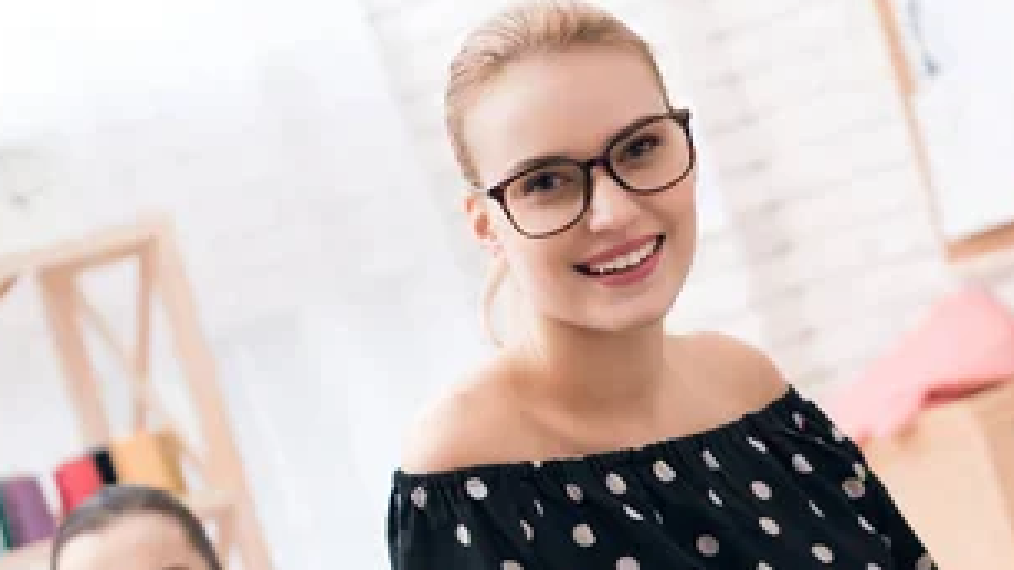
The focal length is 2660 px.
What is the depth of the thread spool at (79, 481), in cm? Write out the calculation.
Opposite edges: (54, 485), (111, 470)
Physical size ≈ 9.3 cm
Size in the image = sqrt((111 - 54)^2 + (485 - 470)^2) = 59 px
Depth = focal length * physical size / size in the image = 2660 * 9.3 / 59 = 419.3 cm
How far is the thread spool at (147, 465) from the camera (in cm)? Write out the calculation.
Opposite edges: (109, 454), (181, 454)
Physical size ≈ 11.6 cm
Size in the image = 181 - 109 = 72 px
Depth = focal length * physical size / size in the image = 2660 * 11.6 / 72 = 428.6 cm
